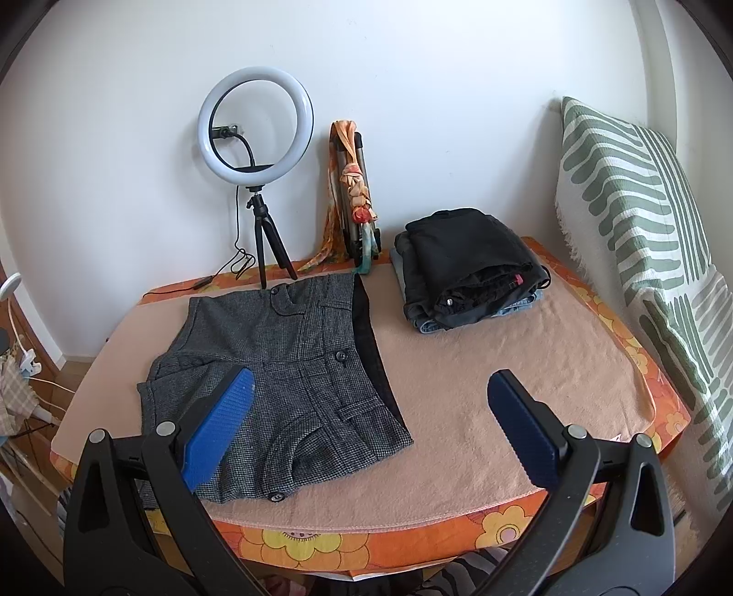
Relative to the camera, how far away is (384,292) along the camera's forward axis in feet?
1.780

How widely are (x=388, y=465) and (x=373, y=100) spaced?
2.097 ft

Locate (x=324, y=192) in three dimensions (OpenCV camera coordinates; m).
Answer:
(-0.100, -0.225, 0.617)

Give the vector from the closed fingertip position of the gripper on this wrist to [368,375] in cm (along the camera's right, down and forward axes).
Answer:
(-0.1, 7.6, 23.9)

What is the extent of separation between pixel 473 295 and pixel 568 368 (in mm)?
191

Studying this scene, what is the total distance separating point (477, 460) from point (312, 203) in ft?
1.958

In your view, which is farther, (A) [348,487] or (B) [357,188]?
(B) [357,188]

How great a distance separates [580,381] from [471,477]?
0.701 ft

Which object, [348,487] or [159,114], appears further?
[159,114]

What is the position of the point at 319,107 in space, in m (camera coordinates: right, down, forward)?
(-0.103, -0.389, 0.502)

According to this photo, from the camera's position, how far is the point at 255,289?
1.816ft

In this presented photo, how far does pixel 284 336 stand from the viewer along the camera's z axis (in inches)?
16.82

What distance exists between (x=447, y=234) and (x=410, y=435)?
34.6 centimetres

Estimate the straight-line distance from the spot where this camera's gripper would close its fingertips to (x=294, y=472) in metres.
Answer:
0.212

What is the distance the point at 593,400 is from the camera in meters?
0.272

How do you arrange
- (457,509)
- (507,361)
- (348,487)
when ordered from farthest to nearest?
(507,361), (348,487), (457,509)

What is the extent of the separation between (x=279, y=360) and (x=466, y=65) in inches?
27.61

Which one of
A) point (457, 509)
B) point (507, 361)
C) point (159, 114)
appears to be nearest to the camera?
point (457, 509)

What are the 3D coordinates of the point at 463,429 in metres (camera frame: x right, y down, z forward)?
(0.112, 0.163, 0.291)

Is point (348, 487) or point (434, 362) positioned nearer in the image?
point (348, 487)

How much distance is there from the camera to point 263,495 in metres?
0.227

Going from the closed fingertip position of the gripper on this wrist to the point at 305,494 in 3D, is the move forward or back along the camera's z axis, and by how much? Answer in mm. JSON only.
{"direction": "forward", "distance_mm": 112}

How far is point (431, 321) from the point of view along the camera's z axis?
0.424 metres

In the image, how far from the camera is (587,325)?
0.386 metres

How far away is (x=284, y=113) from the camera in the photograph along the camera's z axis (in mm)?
503

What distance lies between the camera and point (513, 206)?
0.656 m

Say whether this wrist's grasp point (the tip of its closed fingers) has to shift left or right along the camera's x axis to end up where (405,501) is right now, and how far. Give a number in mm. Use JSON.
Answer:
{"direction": "right", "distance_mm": 37}
